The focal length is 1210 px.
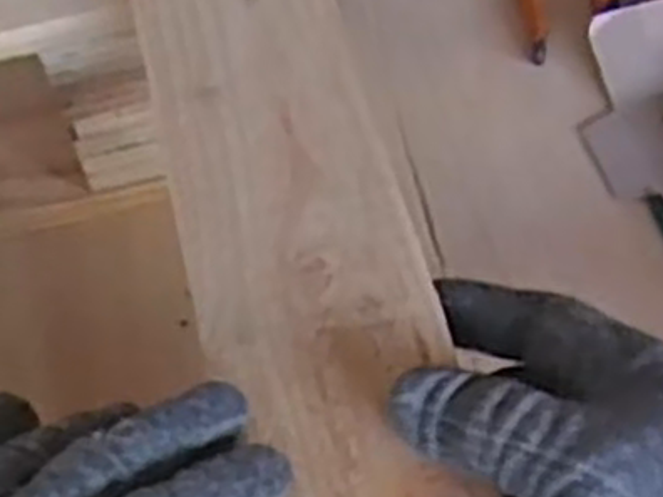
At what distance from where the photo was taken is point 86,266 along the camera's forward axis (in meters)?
0.556

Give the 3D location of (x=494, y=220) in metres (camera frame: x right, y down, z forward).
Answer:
(0.076, -0.013, 0.562)

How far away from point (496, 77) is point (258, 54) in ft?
0.642

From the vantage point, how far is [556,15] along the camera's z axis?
0.625 m

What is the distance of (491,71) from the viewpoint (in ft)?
2.019

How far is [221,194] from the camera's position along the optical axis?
0.412 m

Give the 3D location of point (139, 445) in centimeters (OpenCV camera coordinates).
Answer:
(-5.2, 5.3, 32.8)

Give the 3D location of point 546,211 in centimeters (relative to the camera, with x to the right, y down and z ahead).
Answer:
(10.0, -1.7, 56.2)

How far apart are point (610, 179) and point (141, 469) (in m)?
0.316

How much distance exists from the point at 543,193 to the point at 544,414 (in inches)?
9.89

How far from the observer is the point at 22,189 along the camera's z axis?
22.82 inches

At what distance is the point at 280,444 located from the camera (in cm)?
35.6

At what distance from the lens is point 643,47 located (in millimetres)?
597

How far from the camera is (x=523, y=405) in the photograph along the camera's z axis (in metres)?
0.333

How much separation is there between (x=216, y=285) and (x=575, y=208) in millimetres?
227

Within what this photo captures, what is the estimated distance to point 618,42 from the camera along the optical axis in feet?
1.966
